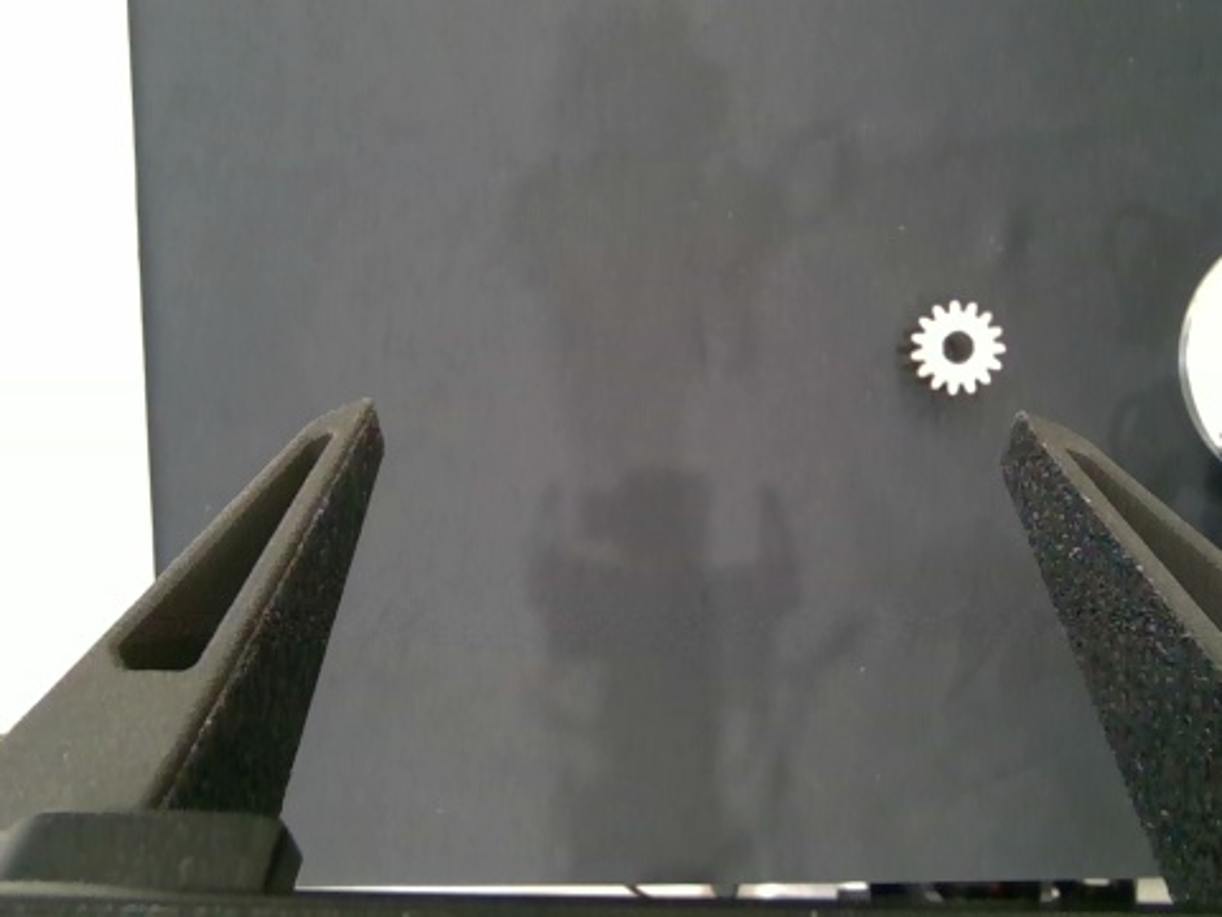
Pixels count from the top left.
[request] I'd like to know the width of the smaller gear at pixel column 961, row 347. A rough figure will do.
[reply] approximately 41 mm
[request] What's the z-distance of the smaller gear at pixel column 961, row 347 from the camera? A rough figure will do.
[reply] approximately 387 mm
